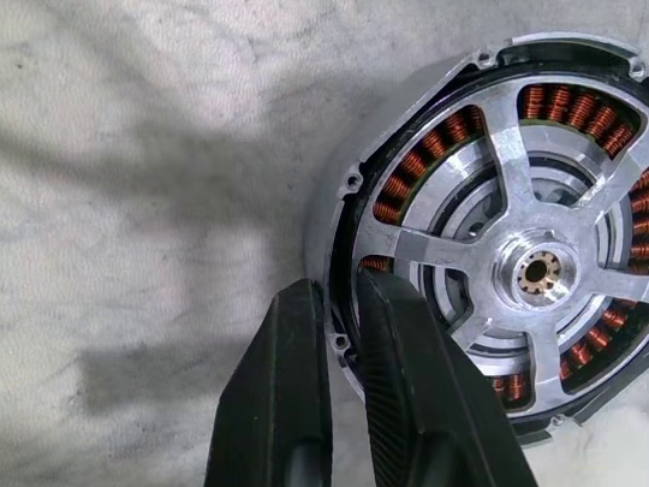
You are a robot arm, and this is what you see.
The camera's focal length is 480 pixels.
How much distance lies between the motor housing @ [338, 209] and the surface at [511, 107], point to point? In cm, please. It's about 4.1 centimeters.
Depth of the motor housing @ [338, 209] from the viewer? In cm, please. 9.8 centimeters.
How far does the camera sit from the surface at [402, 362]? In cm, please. About 6.8 centimeters.
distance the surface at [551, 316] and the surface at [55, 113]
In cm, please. Somewhere around 11.9 centimeters.
